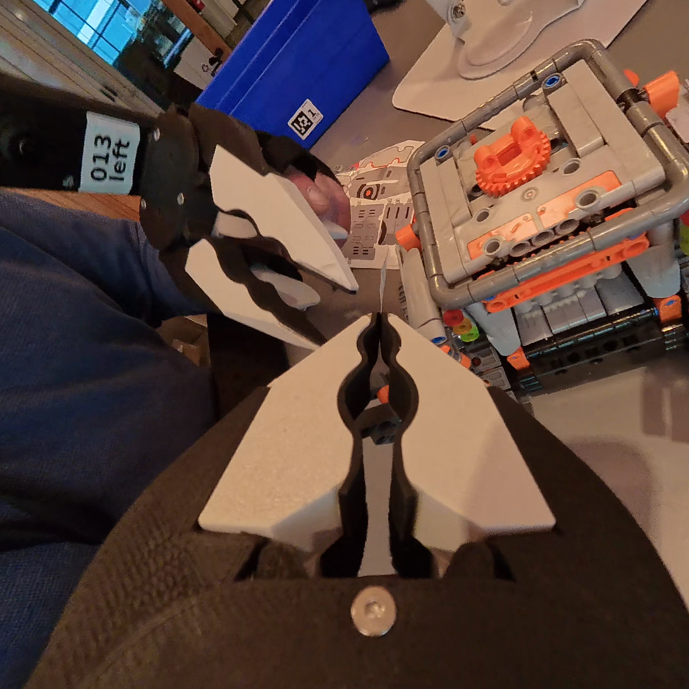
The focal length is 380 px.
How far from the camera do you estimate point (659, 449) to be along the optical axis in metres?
0.163

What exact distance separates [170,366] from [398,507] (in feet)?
1.141

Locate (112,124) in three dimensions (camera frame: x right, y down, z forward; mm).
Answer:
(-115, -111, 206)

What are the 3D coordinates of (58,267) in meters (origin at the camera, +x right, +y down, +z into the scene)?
(-0.234, -0.063, 0.341)

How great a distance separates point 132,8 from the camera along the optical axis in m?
5.130

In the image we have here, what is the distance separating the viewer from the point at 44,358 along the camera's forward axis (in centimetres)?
29.0

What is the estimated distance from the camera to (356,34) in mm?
458

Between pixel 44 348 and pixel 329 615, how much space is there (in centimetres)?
32.4

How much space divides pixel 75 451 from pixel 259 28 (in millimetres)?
635

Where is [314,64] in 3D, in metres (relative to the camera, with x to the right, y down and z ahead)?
(-0.031, -0.336, 0.466)

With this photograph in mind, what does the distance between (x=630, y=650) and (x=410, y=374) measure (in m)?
0.066

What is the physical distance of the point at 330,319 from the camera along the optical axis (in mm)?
365

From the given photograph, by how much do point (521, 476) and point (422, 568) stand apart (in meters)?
0.181

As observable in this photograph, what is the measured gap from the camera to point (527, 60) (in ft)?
1.041

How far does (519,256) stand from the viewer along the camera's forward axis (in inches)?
5.12

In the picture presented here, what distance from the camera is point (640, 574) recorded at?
0.052 metres

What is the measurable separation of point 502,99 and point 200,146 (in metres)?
0.148

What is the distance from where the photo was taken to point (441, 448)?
0.076m
